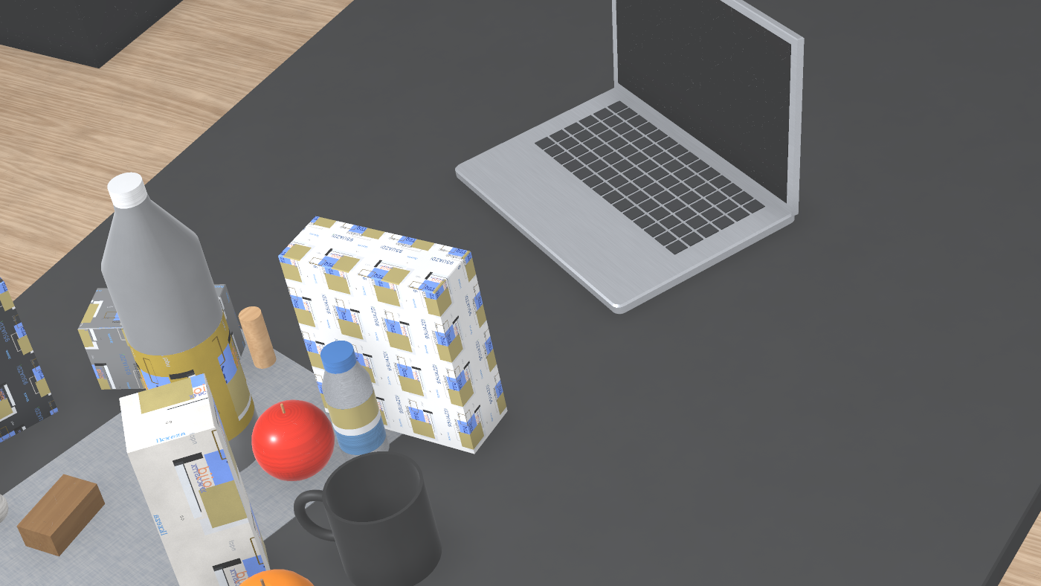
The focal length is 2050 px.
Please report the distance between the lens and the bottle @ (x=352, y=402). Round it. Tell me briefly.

Roughly 1.8 m from the viewpoint.

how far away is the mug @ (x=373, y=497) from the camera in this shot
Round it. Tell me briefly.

Looks like 1.8 m.

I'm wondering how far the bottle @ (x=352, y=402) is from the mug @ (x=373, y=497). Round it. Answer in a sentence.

That's roughly 0.1 m.

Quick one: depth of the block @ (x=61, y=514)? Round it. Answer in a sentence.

The camera is 1.8 m from the block @ (x=61, y=514).

